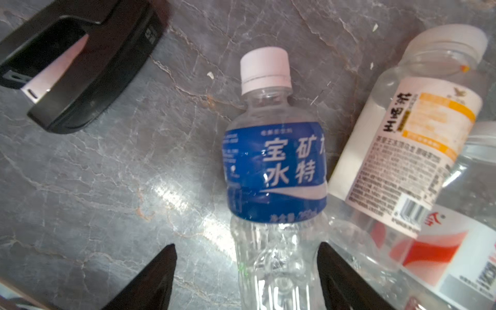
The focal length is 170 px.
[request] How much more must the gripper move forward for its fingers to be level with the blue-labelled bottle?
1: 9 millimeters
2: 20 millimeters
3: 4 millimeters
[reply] 2: 20 millimeters
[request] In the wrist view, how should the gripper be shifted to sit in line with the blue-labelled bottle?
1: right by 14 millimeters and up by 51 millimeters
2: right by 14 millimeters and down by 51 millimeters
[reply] 1: right by 14 millimeters and up by 51 millimeters
